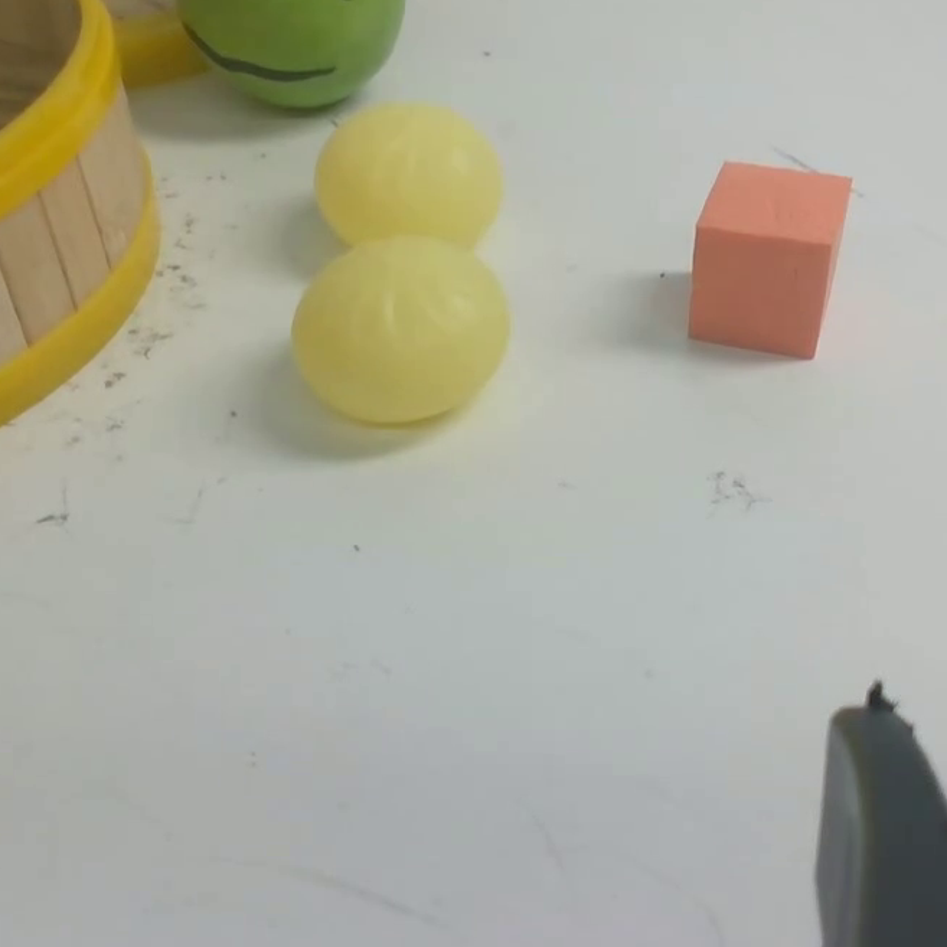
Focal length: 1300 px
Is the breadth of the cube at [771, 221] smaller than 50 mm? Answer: yes
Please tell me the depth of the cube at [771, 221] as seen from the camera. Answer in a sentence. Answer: In camera coordinates, the cube at [771, 221] has a depth of 33.7 cm.
